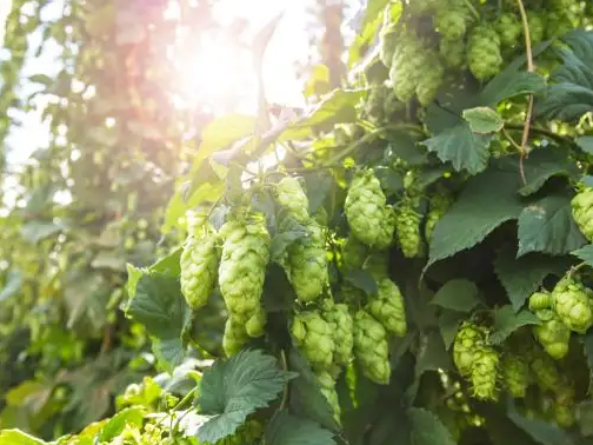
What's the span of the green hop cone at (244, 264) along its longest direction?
5.1 centimeters
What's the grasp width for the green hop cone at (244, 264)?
2.2 centimeters
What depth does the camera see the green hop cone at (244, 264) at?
35.6 centimeters
